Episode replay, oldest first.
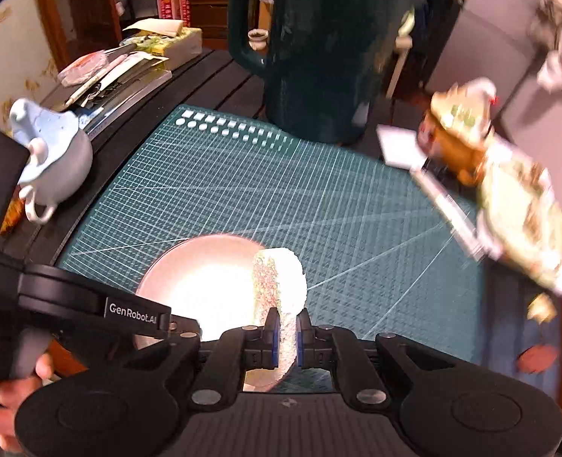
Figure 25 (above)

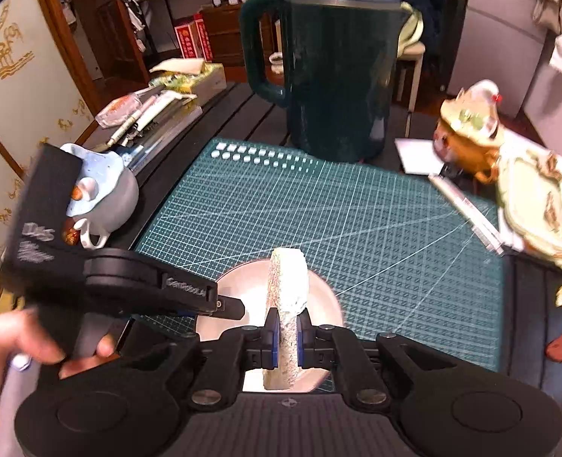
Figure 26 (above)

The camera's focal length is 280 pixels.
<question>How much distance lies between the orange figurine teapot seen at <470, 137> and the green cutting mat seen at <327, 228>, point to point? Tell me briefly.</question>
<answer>~23.1 centimeters</answer>
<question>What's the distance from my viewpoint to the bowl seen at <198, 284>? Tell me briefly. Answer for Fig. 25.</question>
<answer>Looks like 19.5 centimeters.</answer>
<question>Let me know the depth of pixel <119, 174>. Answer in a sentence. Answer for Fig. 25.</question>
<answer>That's 29.5 centimeters.</answer>
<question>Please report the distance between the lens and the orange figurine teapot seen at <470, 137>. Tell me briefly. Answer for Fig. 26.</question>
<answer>Somewhere near 29.3 centimeters.</answer>
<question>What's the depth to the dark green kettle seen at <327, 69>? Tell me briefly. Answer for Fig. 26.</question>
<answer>28.0 centimeters or so.</answer>
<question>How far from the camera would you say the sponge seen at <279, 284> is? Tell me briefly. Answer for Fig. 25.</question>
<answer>12.5 centimeters, roughly.</answer>
